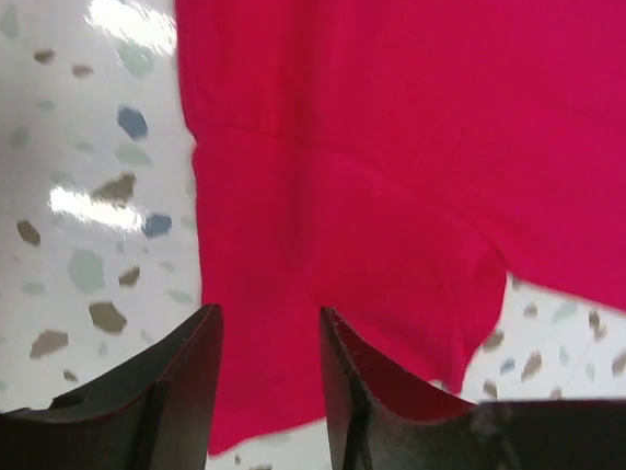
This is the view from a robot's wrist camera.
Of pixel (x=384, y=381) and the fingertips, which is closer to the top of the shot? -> the fingertips
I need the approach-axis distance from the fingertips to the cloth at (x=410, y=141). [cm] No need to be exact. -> 11 cm
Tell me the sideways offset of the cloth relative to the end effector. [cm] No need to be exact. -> 7 cm to the right
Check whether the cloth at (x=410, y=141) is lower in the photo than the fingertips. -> no
